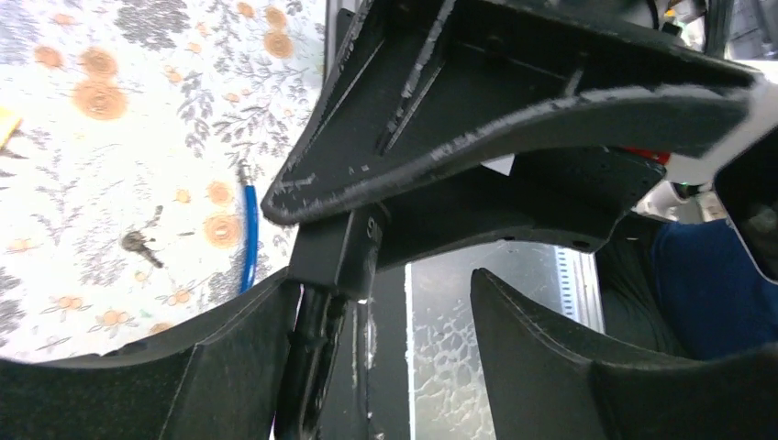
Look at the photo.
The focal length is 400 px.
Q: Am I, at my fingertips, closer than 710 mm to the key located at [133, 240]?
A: Yes.
